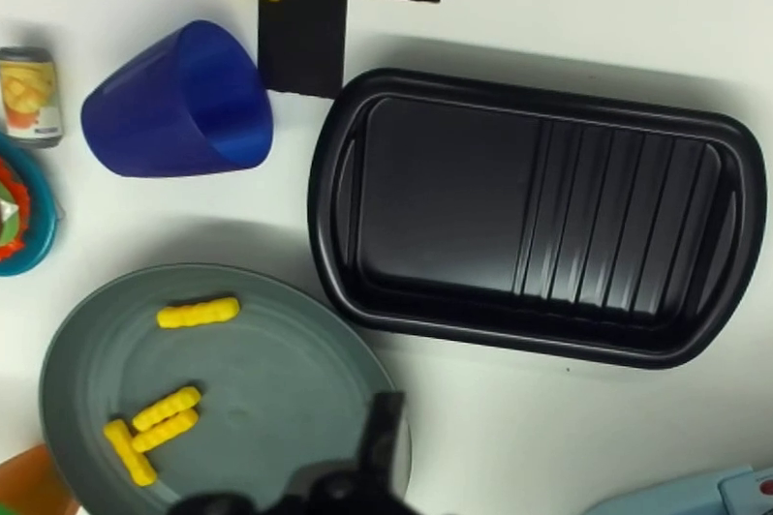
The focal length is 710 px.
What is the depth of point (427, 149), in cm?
41.4
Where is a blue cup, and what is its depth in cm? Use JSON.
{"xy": [176, 118], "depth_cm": 36.7}
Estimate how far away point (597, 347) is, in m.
0.433
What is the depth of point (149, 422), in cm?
48.7
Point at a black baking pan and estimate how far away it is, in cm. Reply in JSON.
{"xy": [538, 218], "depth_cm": 42.4}
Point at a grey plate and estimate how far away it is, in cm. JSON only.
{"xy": [284, 370], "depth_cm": 48.1}
